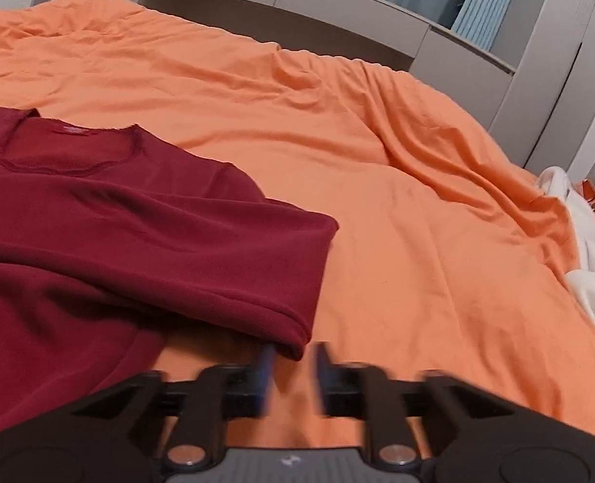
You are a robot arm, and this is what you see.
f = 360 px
(1) From this vantage point, how far off is the surface at (474, 68)? (Unit: centimetres)
Solution: approx. 139.6 centimetres
(2) which one is more distant the surface at (183, 61) or the surface at (13, 348)
Solution: the surface at (183, 61)
(3) Compute the norm of the vector from the surface at (540, 43) to the surface at (584, 242). (Unit: centimetres)
Solution: approx. 138.8 centimetres
(4) The surface at (540, 43) is less than 290 centimetres from camera, true? Answer yes or no.
Solution: yes
